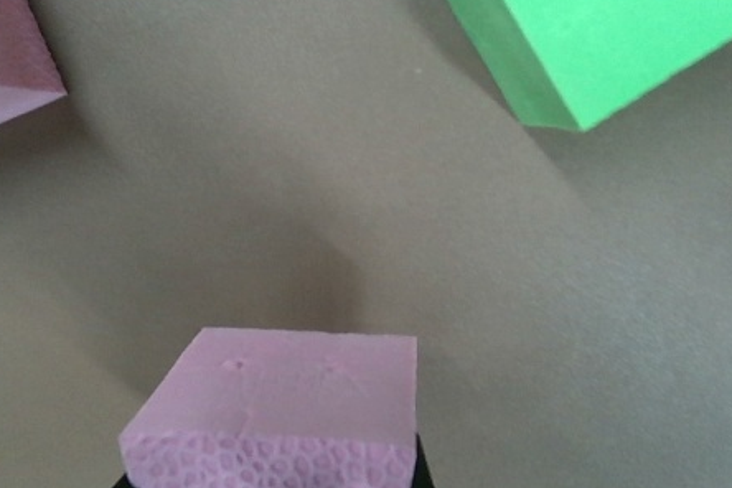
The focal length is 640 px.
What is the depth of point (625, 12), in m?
0.132
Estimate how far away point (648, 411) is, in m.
0.210
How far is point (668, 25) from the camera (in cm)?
13.2
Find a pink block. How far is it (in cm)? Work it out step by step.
Pixel: (271, 449)
Edges: (132, 482), (409, 482)
Size in the image = 409 - 132 = 277 px
True size ≈ 5.6 cm
Distance = focal length * true size / size in the image = 640 * 5.6 / 277 = 12.9 cm
